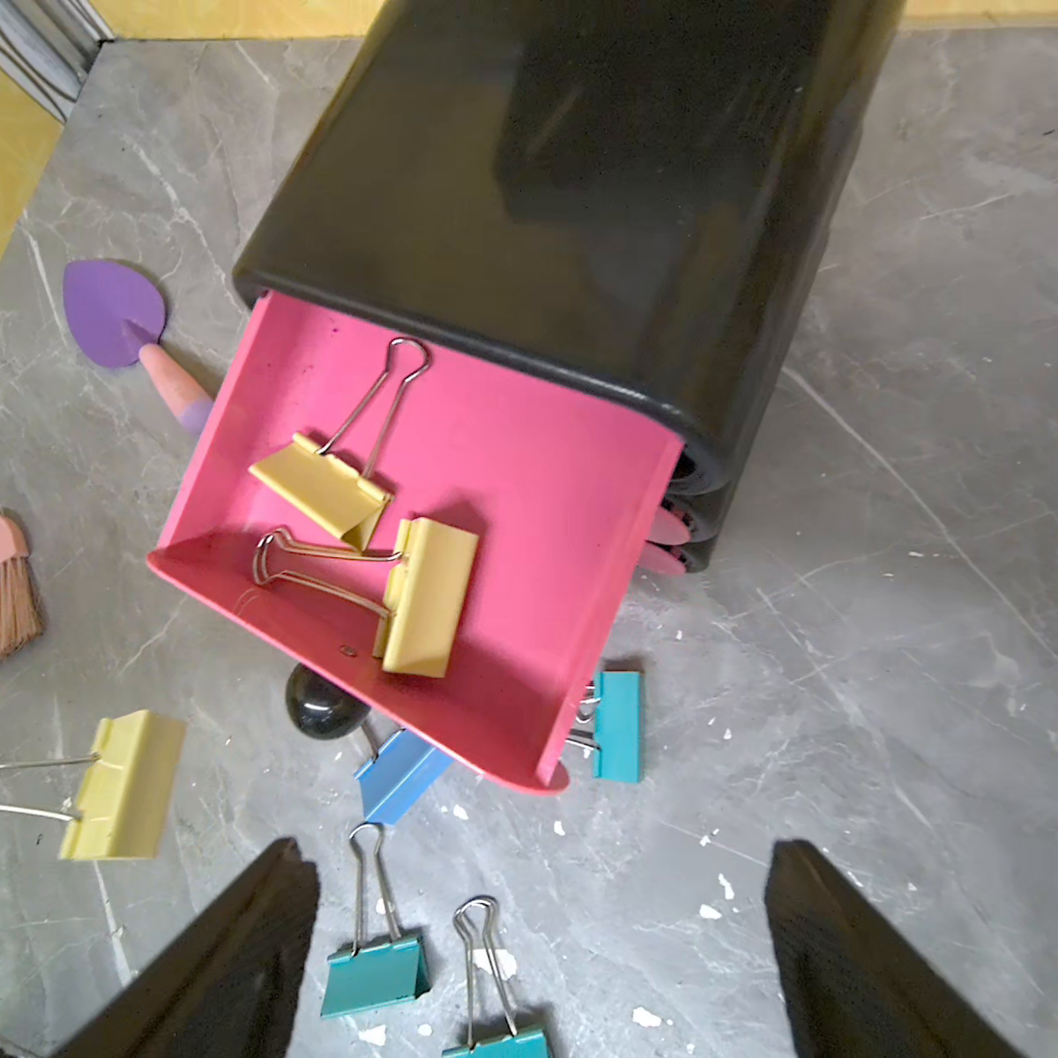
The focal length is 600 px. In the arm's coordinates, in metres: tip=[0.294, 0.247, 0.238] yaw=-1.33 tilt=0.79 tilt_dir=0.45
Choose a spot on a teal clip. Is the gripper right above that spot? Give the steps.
Teal clip: pixel (380, 975)
Spot straight below the gripper: (621, 780)
Gap right in the picture ≈ -0.122 m
Gap up in the picture ≈ -0.087 m
Picture right, in the arm's axes = (cos(yaw), sin(yaw)) = (cos(-1.33), sin(-1.33)) = (0.238, -0.971)
Picture up, in the arm's axes = (-sin(yaw), cos(yaw)) = (0.971, 0.238)
Move = gap right × picture right + gap up × picture up = -0.122 × (0.238, -0.971) + (-0.087) × (0.971, 0.238) = (-0.114, 0.098) m
Target = tip + move = (0.294, 0.247) + (-0.114, 0.098) = (0.180, 0.345) m
Length of the move = √((-0.114)² + 0.098²) = 0.150 m
Lined up (within 0.02 m)? 0.150 ≥ 0.02, so no
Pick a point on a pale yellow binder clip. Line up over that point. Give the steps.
Pale yellow binder clip: pixel (433, 553)
Spot straight below the gripper: (621, 780)
Gap right in the picture ≈ -0.054 m
Gap up in the picture ≈ 0.076 m
Picture right, in the arm's axes = (cos(yaw), sin(yaw)) = (cos(-1.33), sin(-1.33)) = (0.238, -0.971)
Picture up, in the arm's axes = (-sin(yaw), cos(yaw)) = (0.971, 0.238)
Move = gap right × picture right + gap up × picture up = -0.054 × (0.238, -0.971) + 0.076 × (0.971, 0.238) = (0.061, 0.071) m
Target = tip + move = (0.294, 0.247) + (0.061, 0.071) = (0.355, 0.318) m
Length of the move = √(0.061² + 0.071²) = 0.094 m
Lined up already (within 0.02 m)? 0.094 ≥ 0.02, so no
